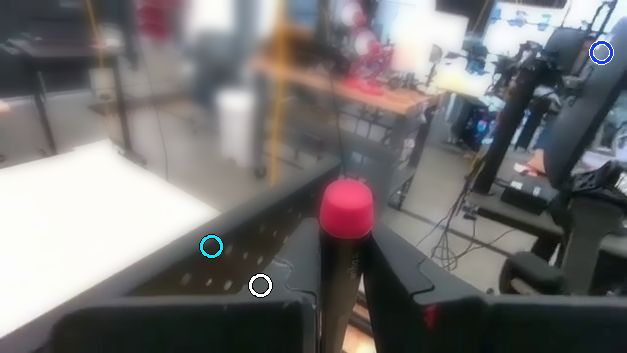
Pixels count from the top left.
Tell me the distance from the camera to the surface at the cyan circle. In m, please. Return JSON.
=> {"estimate_m": 0.14}
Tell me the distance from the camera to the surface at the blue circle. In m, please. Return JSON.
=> {"estimate_m": 0.85}
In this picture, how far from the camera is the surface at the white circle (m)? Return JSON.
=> {"estimate_m": 0.06}
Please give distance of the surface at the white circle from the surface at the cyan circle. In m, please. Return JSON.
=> {"estimate_m": 0.09}
